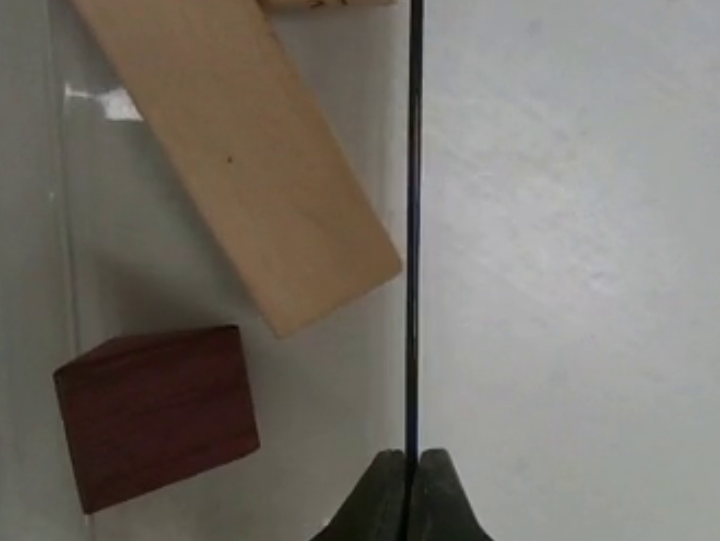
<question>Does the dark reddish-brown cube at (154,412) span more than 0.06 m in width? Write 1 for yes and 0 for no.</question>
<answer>0</answer>
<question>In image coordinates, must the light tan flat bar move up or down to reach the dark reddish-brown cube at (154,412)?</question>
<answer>down</answer>
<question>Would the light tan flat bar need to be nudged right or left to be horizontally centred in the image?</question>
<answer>right</answer>
